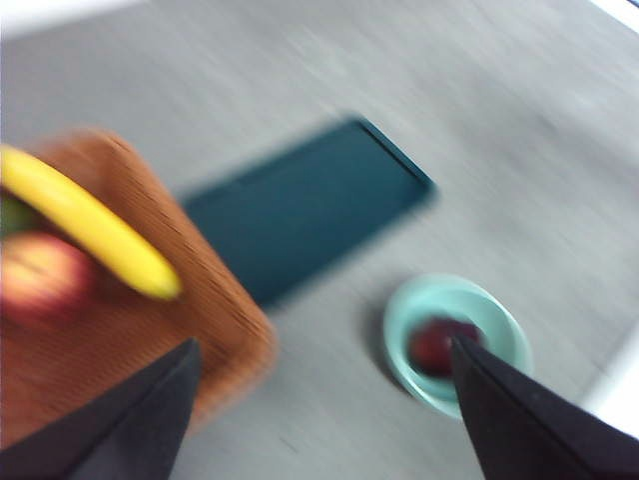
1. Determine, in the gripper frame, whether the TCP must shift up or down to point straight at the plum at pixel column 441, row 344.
down
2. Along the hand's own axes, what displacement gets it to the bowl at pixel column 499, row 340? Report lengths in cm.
right: 15.6 cm, down: 15.9 cm, forward: 25.1 cm
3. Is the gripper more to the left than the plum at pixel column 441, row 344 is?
yes
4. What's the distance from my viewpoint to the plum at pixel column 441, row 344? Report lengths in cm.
38.3 cm
